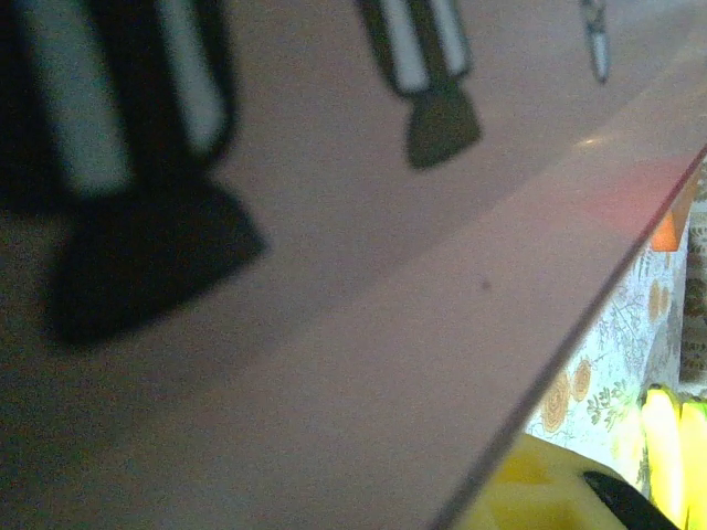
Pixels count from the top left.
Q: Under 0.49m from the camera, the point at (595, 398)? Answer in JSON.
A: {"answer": true}
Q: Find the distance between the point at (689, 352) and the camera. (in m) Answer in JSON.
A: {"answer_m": 0.521}
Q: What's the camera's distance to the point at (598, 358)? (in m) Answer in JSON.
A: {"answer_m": 0.292}
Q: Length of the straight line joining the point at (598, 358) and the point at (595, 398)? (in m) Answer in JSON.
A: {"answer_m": 0.028}
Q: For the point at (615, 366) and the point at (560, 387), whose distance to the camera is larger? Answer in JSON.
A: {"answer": "point at (615, 366)"}
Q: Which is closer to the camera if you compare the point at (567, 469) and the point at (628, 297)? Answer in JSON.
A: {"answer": "point at (567, 469)"}
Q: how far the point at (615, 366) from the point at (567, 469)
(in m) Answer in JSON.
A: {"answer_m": 0.309}
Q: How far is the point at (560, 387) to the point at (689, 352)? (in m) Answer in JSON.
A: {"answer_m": 0.399}
